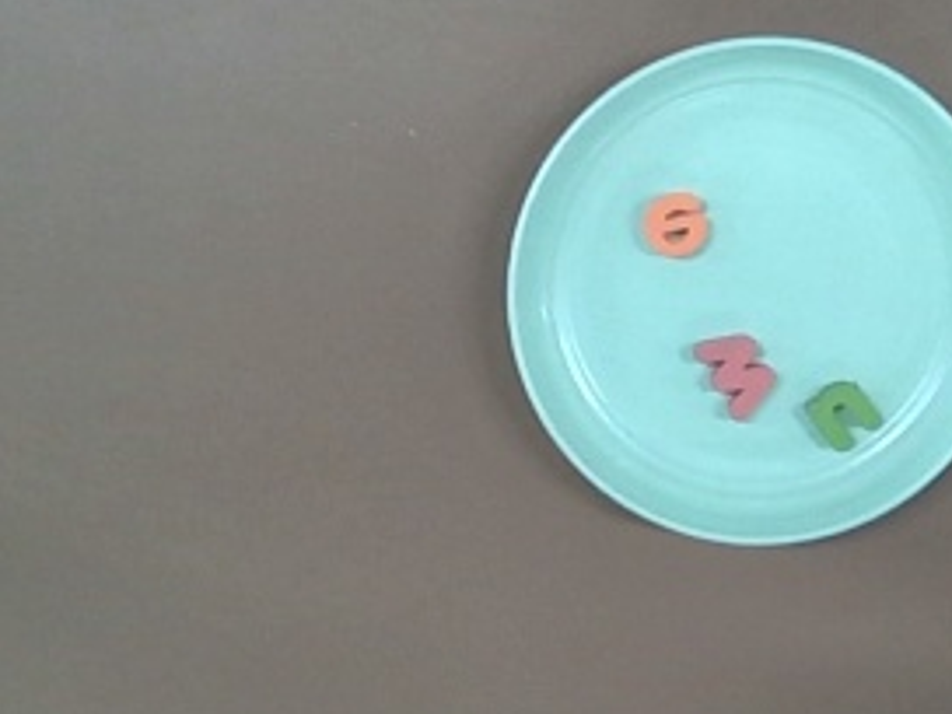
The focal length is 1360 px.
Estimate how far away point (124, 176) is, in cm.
55.6
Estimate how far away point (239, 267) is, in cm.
56.0
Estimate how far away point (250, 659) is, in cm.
58.6
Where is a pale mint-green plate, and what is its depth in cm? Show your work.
Position in the image: (855, 253)
Edges: (763, 40), (763, 544)
Apparent span = 544 - 40 = 504 px
Actual span: about 19.8 cm
Distance = focal length * actual span / apparent span = 1360 * 19.8 / 504 = 53.4 cm
